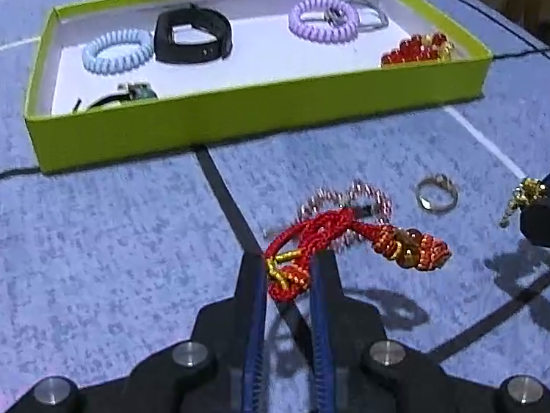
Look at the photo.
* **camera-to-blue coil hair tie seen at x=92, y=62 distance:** 0.280 m.
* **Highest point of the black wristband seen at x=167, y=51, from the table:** 0.019 m.
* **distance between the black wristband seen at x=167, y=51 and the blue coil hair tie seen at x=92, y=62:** 0.052 m.
